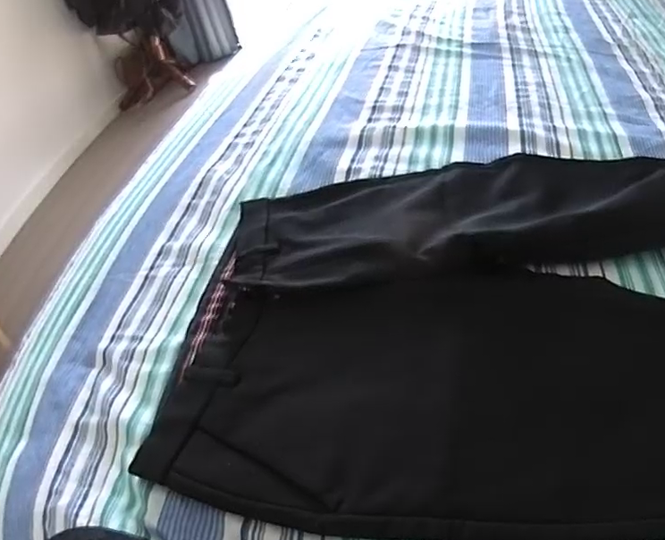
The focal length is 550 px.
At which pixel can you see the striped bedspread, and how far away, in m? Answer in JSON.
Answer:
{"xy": [551, 59], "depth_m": 0.841}

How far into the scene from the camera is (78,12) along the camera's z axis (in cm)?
211.1

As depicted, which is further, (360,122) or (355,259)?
(360,122)

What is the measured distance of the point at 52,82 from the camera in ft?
6.812

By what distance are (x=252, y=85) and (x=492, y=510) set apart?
876mm

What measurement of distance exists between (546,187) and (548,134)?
5.56 inches

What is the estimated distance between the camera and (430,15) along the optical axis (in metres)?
1.120

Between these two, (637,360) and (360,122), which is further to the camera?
(360,122)

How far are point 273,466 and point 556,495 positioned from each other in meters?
0.186

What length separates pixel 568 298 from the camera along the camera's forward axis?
40.5cm

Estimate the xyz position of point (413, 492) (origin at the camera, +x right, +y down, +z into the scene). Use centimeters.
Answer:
(4.7, 13.5, 31.3)

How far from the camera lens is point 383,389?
1.244 ft

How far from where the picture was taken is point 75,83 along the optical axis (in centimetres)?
221.7

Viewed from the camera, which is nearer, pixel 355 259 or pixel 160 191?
pixel 355 259

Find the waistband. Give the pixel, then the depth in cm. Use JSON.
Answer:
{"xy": [211, 345], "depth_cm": 46.0}

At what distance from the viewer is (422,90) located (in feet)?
2.636

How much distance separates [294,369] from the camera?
41.6 centimetres

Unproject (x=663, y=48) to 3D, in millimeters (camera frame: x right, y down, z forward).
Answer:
(591, -463, 862)

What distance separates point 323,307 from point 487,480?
20.5 cm
